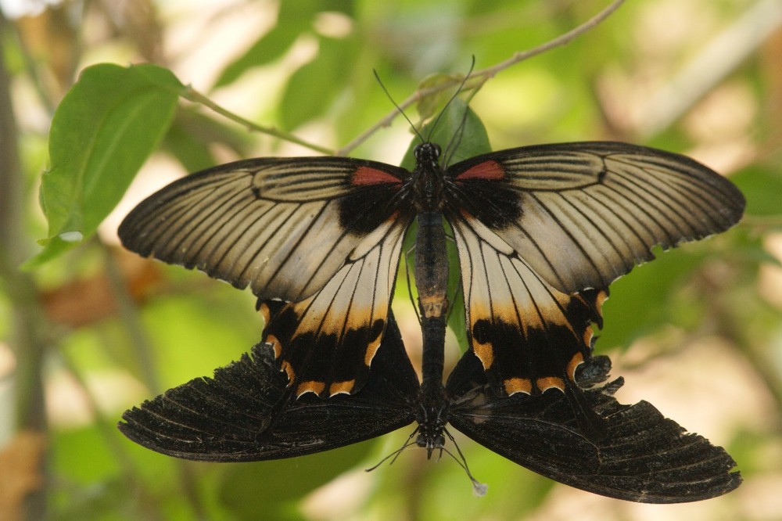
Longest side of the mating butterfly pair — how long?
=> 12.2 centimetres
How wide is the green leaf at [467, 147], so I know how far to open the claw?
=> 1.8 centimetres
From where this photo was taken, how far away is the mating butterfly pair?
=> 26.6 centimetres
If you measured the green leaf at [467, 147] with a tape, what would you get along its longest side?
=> 5.1 centimetres
